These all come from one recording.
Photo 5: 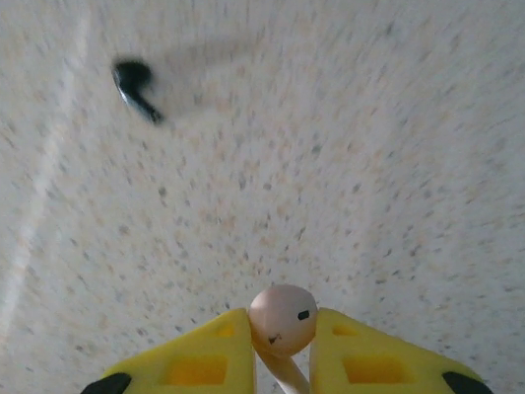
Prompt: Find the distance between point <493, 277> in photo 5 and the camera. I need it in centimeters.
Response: 18.1 cm from the camera.

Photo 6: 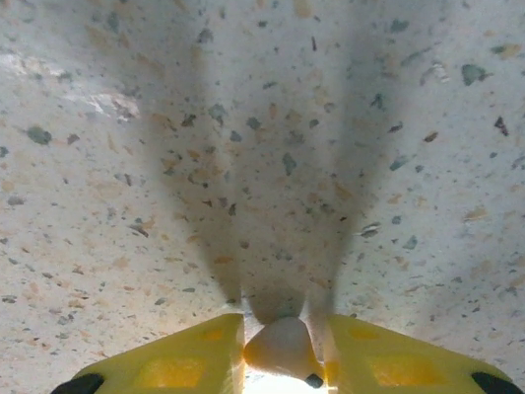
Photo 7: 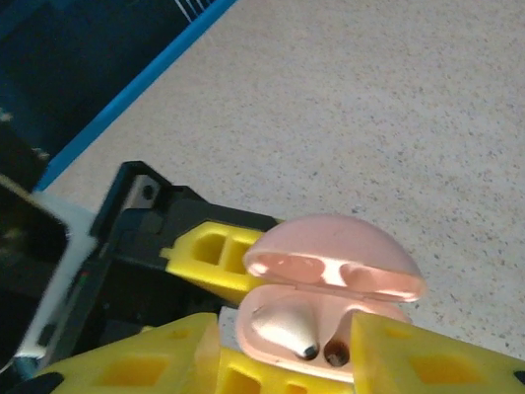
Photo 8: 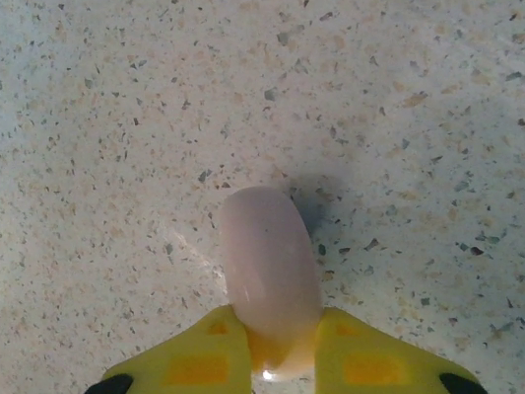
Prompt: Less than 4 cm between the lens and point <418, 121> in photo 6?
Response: no

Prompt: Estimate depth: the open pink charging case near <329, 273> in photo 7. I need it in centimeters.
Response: 10.1 cm, roughly.

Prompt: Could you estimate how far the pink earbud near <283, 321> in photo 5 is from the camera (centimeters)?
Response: Maybe 8.2 cm.

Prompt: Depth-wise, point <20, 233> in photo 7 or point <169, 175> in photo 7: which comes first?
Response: Point <20, 233> in photo 7 is nearer.

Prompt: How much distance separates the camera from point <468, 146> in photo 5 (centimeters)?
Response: I'd estimate 18.6 cm.

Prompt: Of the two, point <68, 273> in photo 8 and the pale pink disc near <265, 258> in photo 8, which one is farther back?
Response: Point <68, 273> in photo 8 lies farther out.

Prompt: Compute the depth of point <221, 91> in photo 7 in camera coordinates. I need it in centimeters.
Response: Point <221, 91> in photo 7 sits about 55.3 cm away.

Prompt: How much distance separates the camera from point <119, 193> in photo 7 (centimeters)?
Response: Approximately 15.2 cm.

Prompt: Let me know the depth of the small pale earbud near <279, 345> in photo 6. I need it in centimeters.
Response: Maybe 8.3 cm.

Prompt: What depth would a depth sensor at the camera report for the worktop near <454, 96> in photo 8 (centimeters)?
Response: Approximately 9.9 cm.

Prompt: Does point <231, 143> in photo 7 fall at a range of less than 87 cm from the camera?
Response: yes

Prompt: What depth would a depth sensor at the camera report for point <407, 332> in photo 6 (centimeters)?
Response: Looks like 9.9 cm.

